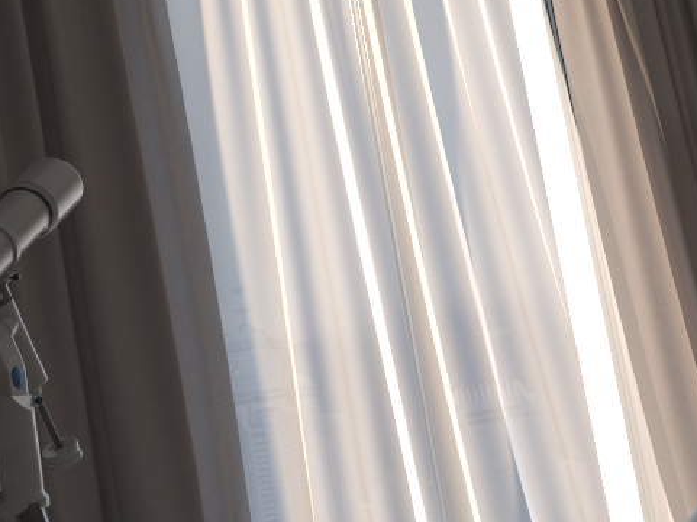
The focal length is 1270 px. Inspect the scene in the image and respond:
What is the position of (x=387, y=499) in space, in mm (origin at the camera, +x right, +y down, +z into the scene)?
(110, 646, 3526)

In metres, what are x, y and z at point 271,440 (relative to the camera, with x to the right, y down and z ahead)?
(-0.19, 0.46, 3.36)

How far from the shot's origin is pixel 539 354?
3949mm

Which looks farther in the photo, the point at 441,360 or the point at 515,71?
the point at 515,71

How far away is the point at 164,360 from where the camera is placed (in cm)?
309

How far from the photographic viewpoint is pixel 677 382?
4143mm

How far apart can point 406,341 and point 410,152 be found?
0.58m

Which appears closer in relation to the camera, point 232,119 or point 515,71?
point 232,119

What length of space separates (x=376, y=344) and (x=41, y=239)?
3.16ft

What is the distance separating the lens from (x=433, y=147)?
3.81 meters

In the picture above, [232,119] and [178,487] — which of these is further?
[232,119]

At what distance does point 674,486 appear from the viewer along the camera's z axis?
162 inches

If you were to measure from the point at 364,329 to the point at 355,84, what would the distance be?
72cm

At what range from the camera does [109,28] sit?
128 inches

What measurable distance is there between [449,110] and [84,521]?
1687 mm

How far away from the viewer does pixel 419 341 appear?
364 cm

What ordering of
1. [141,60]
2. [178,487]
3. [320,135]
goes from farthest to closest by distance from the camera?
[320,135] > [141,60] > [178,487]

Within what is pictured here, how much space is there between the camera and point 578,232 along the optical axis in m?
4.11

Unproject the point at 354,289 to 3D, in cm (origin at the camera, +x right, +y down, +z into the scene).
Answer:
(2, 8, 358)

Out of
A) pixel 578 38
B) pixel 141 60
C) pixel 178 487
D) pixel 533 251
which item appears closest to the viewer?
pixel 178 487

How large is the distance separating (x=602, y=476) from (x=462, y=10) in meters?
1.54

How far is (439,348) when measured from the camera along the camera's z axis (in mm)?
3658

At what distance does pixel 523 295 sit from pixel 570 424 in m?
0.43
